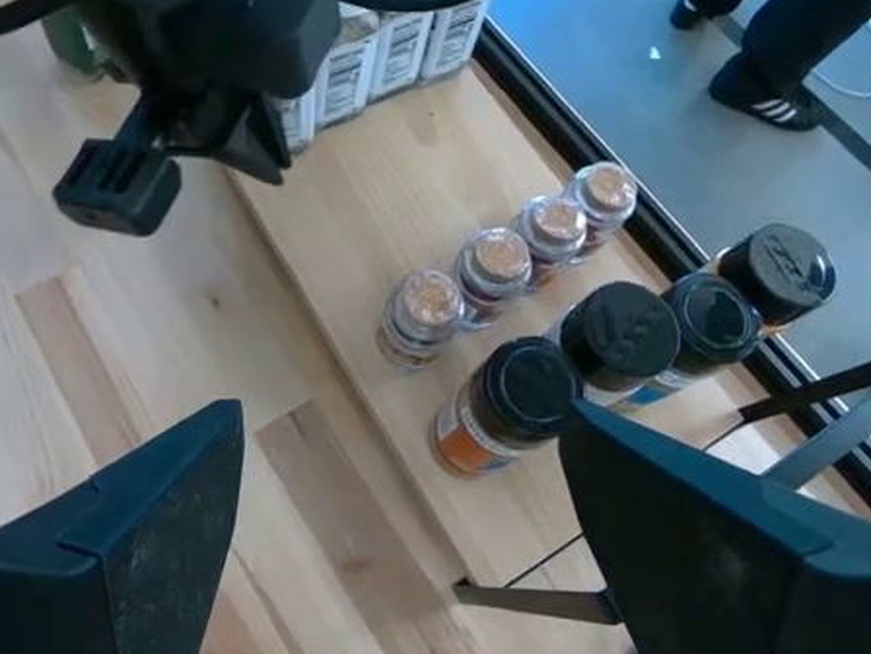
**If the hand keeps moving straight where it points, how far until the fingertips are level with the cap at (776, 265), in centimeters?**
18.4 cm

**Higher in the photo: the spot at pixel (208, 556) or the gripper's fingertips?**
The gripper's fingertips

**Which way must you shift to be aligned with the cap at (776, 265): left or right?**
Right

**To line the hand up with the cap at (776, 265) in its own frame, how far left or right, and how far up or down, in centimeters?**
Right 18.9 cm, down 2.3 cm

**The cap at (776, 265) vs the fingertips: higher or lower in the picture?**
Higher

